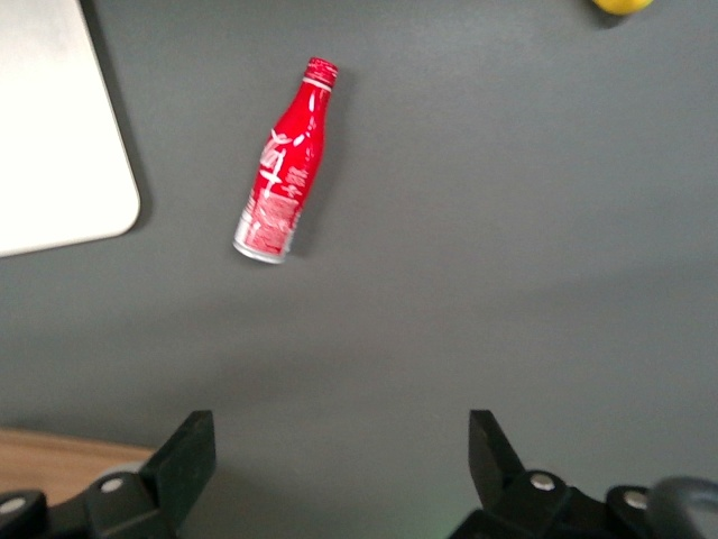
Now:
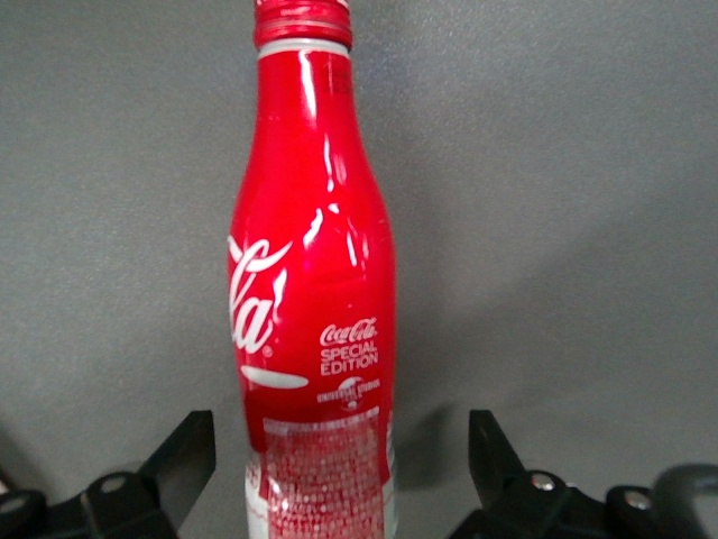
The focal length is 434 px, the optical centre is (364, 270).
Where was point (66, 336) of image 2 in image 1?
[190, 148]
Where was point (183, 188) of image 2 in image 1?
[256, 113]
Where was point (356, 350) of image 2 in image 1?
[298, 179]
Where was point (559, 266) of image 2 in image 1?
[375, 194]
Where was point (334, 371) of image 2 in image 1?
[289, 181]
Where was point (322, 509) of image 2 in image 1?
[270, 224]
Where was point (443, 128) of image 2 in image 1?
[353, 131]
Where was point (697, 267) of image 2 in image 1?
[420, 213]
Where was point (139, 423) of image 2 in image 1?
[204, 192]
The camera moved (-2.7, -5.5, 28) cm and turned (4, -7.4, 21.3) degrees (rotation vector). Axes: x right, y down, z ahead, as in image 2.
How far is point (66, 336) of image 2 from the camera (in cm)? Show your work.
In image 1: (190, 148)
Lens distortion: small
Corrected for the turn = (190, 148) rotated by (-4, 7.4, -21.3) degrees = (228, 241)
Shift in x = 228 - 66 = 162 px
Pixels from centre = 228 - 364 = -136 px
Depth = (focal length · move right - pixels from centre · move ahead) / shift = (434 · (-2.7) - (-136) · 28) / 162 = (-1171.8 - (-3808)) / 162 = 2636.2 / 162 = 16.3 cm
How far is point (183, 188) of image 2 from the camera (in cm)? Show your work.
In image 1: (256, 113)
Lens distortion: small
Corrected for the turn = (256, 113) rotated by (-4, 7.4, -21.3) degrees = (273, 187)
Shift in x = 273 - 183 = 90 px
Pixels from centre = 273 - 364 = -91 px
Depth = (focal length · move right - pixels from centre · move ahead) / shift = (434 · (-2.7) - (-91) · 28) / 90 = (-1171.8 - (-2548)) / 90 = 1376.2 / 90 = 15.3 cm
